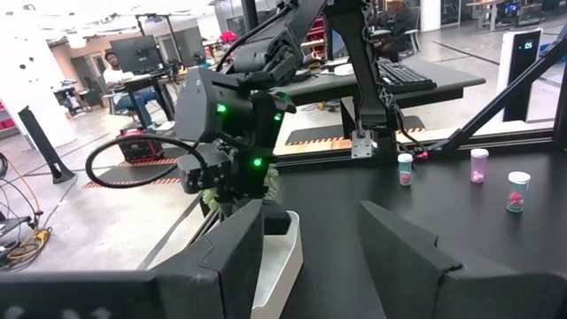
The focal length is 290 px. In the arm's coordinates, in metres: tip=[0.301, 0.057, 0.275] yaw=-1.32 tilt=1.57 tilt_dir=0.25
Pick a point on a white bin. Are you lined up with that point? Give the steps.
White bin: pixel (276, 258)
Where the gripper would land if lowered vertically: below the picture
Gap right in the picture ~ -0.077 m
Gap up in the picture ~ 0.294 m
Picture right, in the arm's axes = (cos(yaw), sin(yaw)) = (cos(-1.32), sin(-1.32)) = (0.248, -0.969)
Picture up, in the arm's axes = (-sin(yaw), cos(yaw)) = (0.969, 0.248)
Move = gap right * picture right + gap up * picture up = -0.077 * (0.248, -0.969) + 0.294 * (0.969, 0.248) = (0.266, 0.148) m
Target = tip + move = (0.301, 0.057) + (0.266, 0.148) = (0.567, 0.205) m
Length of the move = sqrt(0.266**2 + 0.148**2) = 0.304 m
Lined up (within 0.02 m)? 0.304 >= 0.02, so no
